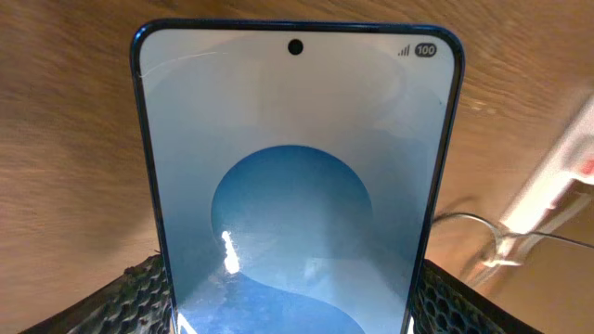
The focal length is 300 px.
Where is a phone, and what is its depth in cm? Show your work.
Position in the image: (295, 110)
Endpoints: (149, 176), (440, 176)
Span in pixels = 440 − 149 = 291 px
Actual span ≈ 7.5 cm
Depth = focal length × actual span ÷ span in pixels = 300 × 7.5 ÷ 291 = 7.7 cm
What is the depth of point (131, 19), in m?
0.090
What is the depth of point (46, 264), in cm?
11.5
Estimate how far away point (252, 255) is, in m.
0.087
